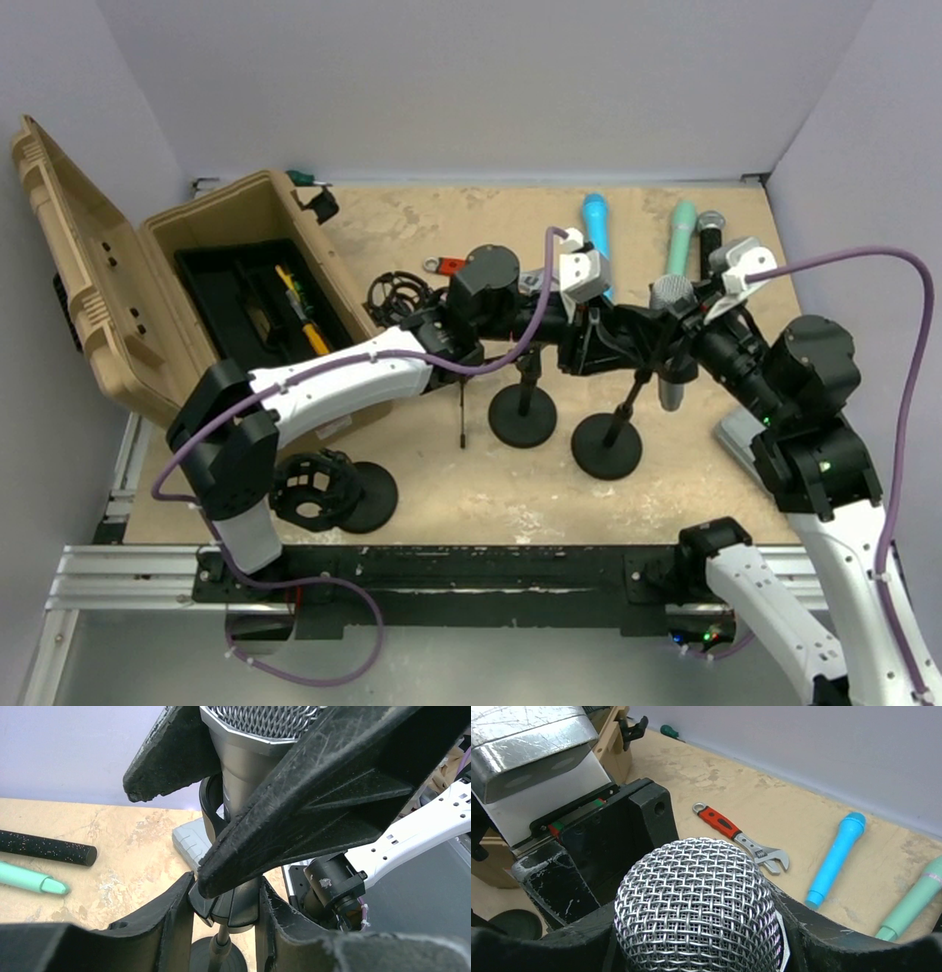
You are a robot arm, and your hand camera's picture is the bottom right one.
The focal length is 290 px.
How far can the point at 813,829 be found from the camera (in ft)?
2.04

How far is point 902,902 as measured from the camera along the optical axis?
0.48 m

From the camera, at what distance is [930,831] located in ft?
2.00

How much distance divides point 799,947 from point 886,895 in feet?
1.78

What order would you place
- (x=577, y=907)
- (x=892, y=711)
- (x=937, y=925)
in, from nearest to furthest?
1. (x=577, y=907)
2. (x=937, y=925)
3. (x=892, y=711)

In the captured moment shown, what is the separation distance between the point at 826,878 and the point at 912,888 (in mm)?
148

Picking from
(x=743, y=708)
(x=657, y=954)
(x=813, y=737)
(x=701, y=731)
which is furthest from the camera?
(x=701, y=731)

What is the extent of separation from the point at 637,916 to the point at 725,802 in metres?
0.62

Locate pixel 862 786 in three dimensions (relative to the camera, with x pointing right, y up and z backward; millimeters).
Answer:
(348, 117, -644)

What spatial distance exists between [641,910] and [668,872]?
1.2 centimetres

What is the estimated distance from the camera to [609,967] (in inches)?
2.76

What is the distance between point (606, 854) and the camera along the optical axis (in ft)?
0.54

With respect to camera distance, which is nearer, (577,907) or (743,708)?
(577,907)

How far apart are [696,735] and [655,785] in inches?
28.80

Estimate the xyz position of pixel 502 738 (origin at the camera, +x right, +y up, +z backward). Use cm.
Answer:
(-6.9, 3.4, -9.8)

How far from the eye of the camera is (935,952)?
0.03m

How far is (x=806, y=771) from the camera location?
70.5 cm

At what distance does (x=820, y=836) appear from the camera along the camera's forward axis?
609 mm

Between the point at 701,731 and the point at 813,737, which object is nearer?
the point at 813,737

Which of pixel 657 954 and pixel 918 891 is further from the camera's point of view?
pixel 918 891

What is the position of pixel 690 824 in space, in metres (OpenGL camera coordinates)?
(-0.036, 0.033, -0.647)

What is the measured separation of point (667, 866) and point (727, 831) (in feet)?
1.74

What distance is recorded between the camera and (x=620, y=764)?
689mm
